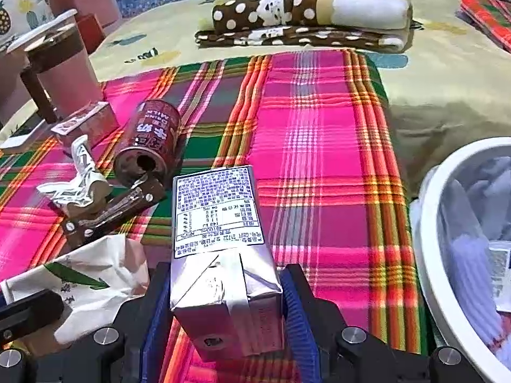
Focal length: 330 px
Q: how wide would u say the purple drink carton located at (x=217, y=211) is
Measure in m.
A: 0.034 m.
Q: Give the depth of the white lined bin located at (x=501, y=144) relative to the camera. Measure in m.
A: 0.211 m.
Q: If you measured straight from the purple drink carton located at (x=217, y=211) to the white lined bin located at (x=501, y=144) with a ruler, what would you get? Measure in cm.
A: 26.5 cm.
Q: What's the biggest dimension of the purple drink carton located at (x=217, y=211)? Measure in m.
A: 0.079 m.
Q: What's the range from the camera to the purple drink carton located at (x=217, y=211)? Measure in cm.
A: 12.4 cm.
